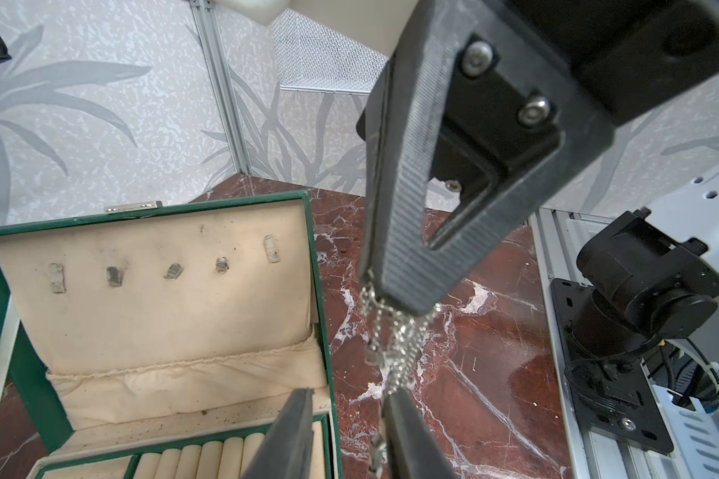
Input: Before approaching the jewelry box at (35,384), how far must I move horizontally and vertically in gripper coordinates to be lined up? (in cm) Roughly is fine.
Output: Shift 24 cm left and 10 cm down.
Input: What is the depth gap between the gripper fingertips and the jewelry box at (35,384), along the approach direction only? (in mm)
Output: I'd say 81 mm.
